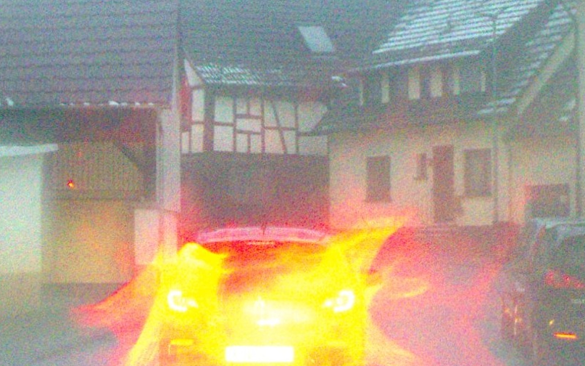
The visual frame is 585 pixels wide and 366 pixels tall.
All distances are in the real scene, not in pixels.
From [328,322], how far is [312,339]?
0.18 meters

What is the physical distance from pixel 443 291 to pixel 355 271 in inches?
27.3

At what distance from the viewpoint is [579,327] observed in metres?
24.5

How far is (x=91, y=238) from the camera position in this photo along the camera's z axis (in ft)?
164

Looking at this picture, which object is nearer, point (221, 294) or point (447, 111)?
point (221, 294)

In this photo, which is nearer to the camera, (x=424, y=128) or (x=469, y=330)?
(x=469, y=330)

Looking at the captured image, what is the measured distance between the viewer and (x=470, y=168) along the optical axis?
74.0 metres

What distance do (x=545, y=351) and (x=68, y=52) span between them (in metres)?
23.3

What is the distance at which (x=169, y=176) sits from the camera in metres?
48.2

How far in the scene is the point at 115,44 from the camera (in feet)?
154

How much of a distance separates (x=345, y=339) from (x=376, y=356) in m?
0.36

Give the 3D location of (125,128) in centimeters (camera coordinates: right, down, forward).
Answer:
(-339, -109, 5030)

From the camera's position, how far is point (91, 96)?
45.8m

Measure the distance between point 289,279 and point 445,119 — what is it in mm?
56764

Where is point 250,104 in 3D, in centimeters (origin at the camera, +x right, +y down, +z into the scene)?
(-135, -248, 7996)

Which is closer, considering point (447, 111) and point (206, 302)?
point (206, 302)

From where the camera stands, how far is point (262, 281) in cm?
1868

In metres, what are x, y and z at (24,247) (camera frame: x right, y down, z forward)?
(-3.70, 0.88, 34.18)

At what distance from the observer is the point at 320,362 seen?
18.7 meters

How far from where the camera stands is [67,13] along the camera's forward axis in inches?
1873

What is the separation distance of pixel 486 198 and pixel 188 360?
179ft
